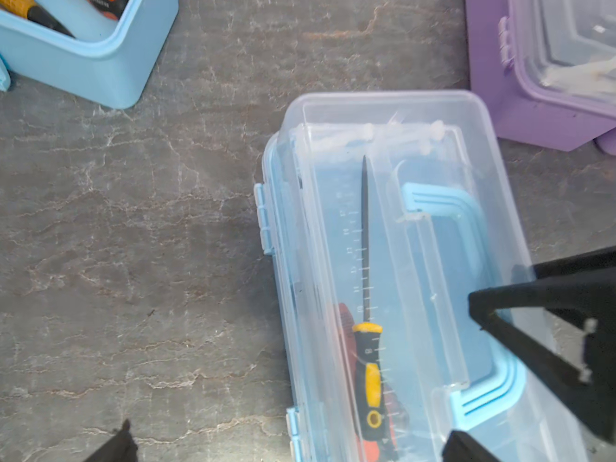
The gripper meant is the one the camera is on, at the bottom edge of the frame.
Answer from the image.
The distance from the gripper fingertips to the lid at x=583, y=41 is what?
41.2 cm.
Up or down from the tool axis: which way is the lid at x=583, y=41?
Up.
